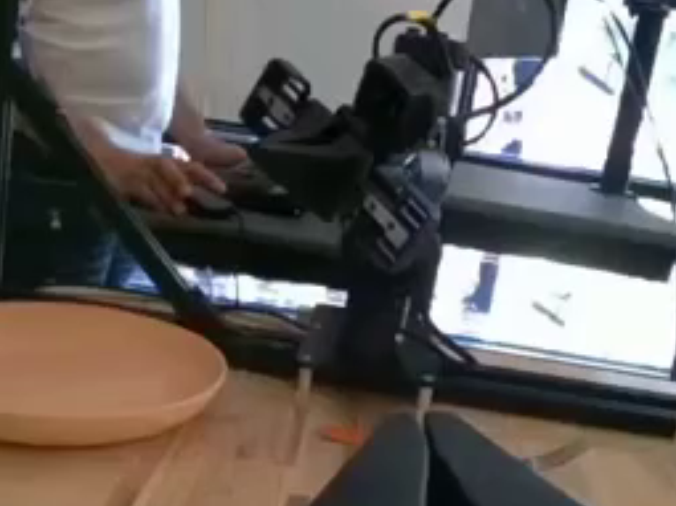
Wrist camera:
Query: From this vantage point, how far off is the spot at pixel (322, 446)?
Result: 0.635 meters
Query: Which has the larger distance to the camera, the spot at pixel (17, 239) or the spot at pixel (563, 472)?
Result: the spot at pixel (17, 239)
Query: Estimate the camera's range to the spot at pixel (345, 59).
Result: 3.274 meters
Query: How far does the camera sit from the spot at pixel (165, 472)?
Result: 0.554 meters
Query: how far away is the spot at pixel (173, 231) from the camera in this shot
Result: 1.086 meters
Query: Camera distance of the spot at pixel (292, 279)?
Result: 1.103 meters
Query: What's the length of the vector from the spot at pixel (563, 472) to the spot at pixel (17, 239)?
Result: 0.523 meters
